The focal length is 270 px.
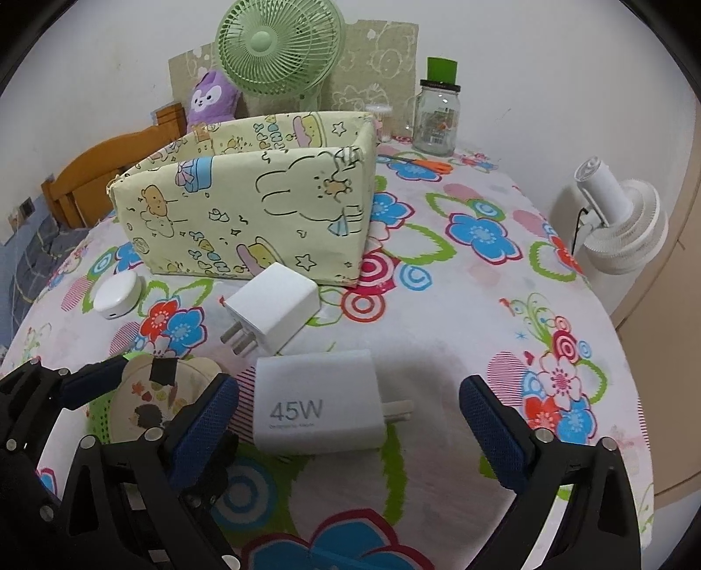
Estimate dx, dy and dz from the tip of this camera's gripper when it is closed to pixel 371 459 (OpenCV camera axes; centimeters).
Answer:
(1.0, 3.9, -1.7)

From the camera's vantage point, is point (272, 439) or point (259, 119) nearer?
point (272, 439)

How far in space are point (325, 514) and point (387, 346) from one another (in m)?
0.10

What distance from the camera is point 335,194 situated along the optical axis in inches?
5.20

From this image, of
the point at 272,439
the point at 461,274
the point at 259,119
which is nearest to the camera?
the point at 272,439

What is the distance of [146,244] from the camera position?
0.554 ft

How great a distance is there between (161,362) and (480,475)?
182mm

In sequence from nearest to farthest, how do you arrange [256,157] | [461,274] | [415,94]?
[256,157] → [461,274] → [415,94]

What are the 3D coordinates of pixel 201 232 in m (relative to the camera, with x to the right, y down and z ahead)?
(-0.098, -0.045, 0.157)

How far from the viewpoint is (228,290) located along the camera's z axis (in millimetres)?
187

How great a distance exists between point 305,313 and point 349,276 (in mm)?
38

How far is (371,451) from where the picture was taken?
0.377 ft

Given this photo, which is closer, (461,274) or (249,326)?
(249,326)

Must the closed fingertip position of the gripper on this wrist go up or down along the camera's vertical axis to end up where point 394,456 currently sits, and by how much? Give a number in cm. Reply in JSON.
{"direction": "down", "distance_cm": 3.8}

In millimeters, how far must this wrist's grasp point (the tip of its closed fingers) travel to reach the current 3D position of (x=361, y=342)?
32

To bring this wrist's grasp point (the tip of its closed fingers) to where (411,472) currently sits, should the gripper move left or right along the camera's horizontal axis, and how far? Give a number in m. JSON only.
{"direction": "right", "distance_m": 0.029}

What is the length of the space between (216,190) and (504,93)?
2.080 feet

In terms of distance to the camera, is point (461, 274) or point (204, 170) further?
point (461, 274)

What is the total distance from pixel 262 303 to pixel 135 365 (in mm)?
90

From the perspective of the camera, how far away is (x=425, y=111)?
35.9 centimetres

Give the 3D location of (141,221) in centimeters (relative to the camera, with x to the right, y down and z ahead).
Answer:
(-15.4, -5.9, 15.0)

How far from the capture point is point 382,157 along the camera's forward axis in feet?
1.28

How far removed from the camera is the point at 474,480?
3.94 inches

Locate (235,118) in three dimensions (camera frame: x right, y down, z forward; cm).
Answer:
(-26.8, -43.1, 49.2)

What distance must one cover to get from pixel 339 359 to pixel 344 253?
6.7 cm

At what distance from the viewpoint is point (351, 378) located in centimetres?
11.5

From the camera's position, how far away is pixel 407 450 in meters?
0.12
